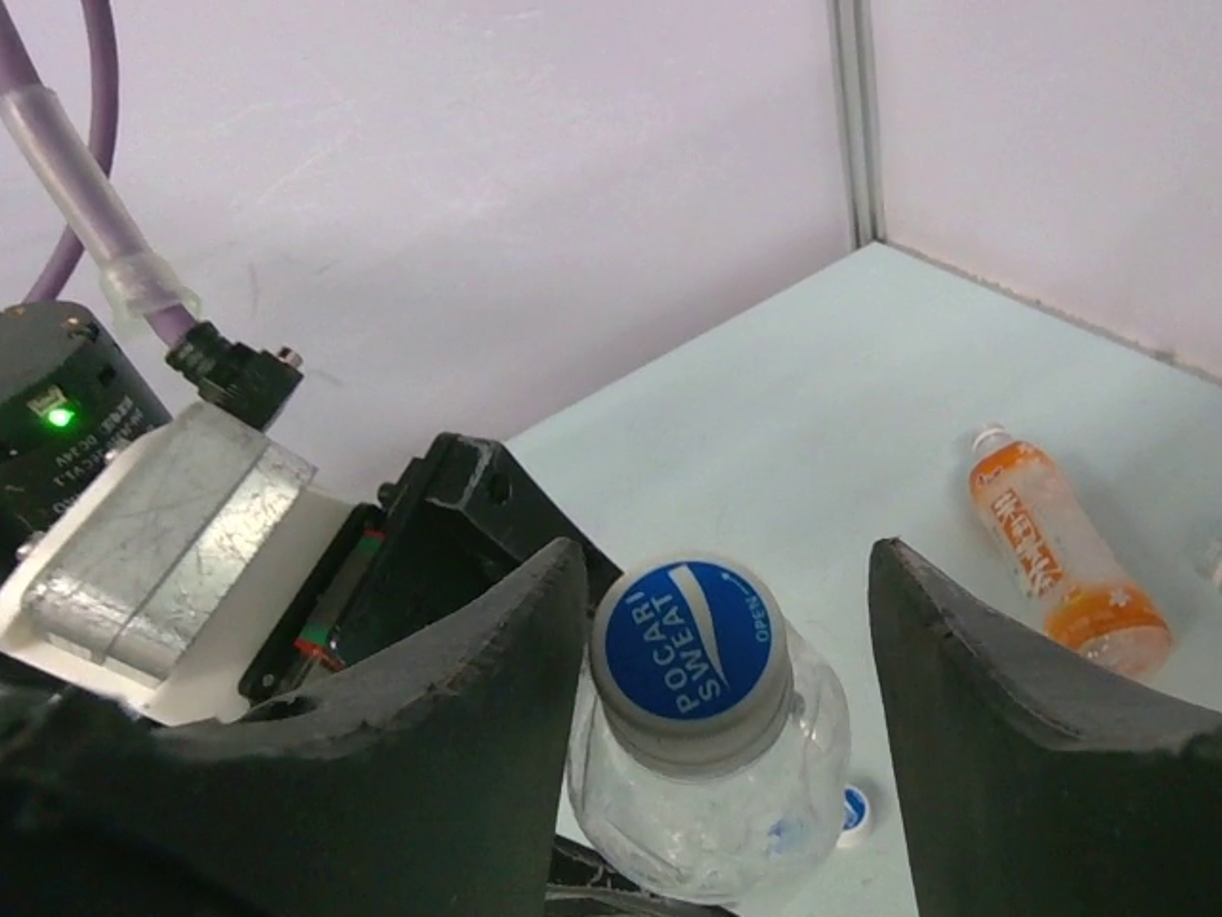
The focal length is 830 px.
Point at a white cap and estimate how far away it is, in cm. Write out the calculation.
Position in the image: (690, 648)
Opposite edges: (673, 558), (707, 775)
Size in pixels = sqrt((707 - 673)^2 + (775 - 558)^2) = 220 px
Real size: about 3.3 cm
Distance from the camera = focal length * real size / size in pixels = 830 * 3.3 / 220 = 12.4 cm
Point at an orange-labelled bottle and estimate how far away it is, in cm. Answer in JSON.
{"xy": [1095, 606], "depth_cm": 46.4}
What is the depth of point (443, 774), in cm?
7.8
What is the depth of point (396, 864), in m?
0.067
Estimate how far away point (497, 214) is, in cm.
73.5
